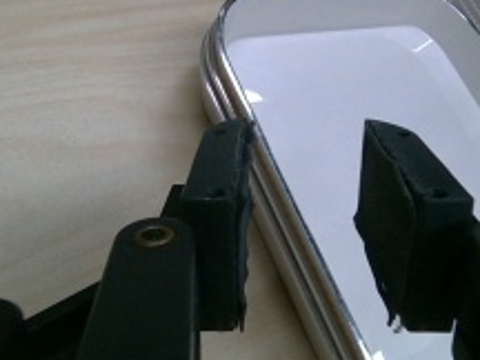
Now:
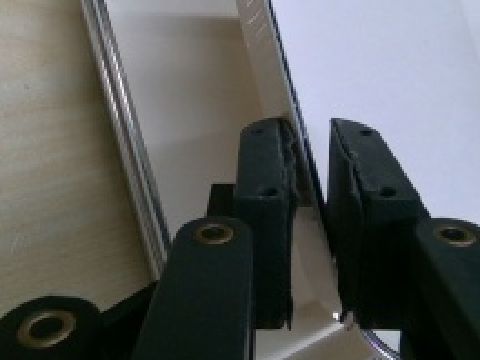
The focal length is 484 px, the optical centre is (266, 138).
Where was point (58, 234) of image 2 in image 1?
hidden
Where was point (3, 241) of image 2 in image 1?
hidden
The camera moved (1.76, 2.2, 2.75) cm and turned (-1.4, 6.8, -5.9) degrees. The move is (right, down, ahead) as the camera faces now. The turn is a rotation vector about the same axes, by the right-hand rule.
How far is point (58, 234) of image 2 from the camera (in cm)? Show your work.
Match in image 1: hidden, so can't triangulate
Depth: about 12.0 cm
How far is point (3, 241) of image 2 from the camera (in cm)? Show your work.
Match in image 1: hidden, so can't triangulate
Depth: about 11.2 cm
